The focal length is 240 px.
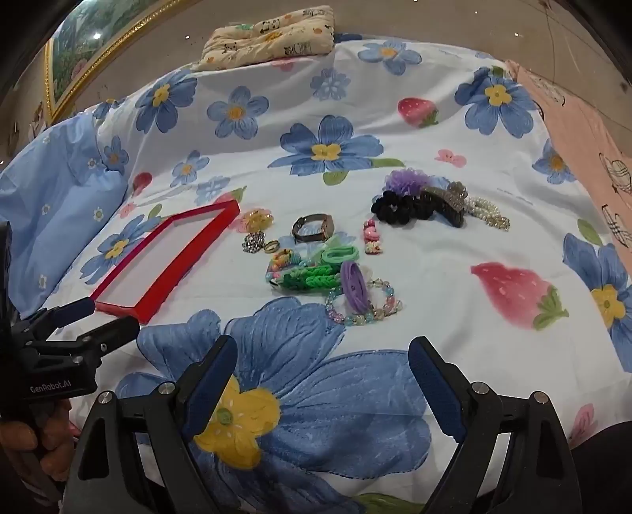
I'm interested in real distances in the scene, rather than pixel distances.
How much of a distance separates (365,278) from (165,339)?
0.671 feet

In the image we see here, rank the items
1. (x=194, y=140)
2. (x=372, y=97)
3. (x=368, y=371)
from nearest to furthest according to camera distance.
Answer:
(x=368, y=371)
(x=372, y=97)
(x=194, y=140)

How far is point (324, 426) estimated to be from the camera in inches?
5.39

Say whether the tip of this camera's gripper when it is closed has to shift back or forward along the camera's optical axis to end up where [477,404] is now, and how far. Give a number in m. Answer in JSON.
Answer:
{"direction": "back", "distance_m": 0.069}

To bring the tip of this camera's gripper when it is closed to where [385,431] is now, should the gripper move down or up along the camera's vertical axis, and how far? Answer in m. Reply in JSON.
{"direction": "down", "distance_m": 0.067}

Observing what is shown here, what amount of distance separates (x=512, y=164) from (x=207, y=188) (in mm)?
781

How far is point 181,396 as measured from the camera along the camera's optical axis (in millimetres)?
66

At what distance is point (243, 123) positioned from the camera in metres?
0.57

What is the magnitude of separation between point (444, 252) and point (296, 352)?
19.7 centimetres

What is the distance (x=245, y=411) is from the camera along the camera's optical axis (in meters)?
0.15

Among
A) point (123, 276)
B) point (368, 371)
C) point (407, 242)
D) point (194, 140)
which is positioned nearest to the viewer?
point (368, 371)

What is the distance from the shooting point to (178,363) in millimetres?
178

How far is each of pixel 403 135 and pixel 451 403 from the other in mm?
651

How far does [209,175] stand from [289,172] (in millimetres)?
266

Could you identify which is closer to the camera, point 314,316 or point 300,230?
point 314,316

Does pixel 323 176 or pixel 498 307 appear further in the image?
pixel 323 176

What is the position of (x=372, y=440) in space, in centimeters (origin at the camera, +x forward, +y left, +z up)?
(12.6, -3.3, -10.8)

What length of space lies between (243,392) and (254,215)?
0.901 feet

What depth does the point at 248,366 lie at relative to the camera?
17.5cm

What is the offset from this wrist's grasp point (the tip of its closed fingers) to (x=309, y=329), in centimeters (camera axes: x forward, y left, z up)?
(6.0, 1.0, -0.9)

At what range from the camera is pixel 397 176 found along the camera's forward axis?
38.2 cm

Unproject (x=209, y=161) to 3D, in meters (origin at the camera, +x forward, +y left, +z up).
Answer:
(0.619, 0.331, 0.329)

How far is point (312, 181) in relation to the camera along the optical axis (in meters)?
0.46

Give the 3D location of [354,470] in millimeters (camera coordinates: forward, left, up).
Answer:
(115, -21, -126)

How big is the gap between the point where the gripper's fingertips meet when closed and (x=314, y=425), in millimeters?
66

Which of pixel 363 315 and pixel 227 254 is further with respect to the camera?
pixel 227 254

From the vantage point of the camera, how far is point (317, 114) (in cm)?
56.8
